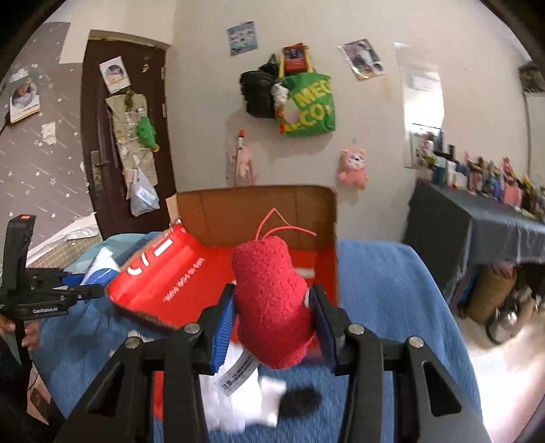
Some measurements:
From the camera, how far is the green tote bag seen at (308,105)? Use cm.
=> Its depth is about 95.7 centimetres.
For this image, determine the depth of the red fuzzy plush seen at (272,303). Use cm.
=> The depth is 9.9 centimetres.
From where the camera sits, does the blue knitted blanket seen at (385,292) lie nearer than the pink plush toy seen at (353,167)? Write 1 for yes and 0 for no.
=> 1
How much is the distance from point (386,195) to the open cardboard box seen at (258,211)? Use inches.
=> 43.6 inches
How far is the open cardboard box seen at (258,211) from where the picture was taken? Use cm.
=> Looks like 42.2 centimetres.
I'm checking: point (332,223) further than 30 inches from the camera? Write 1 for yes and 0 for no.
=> 0
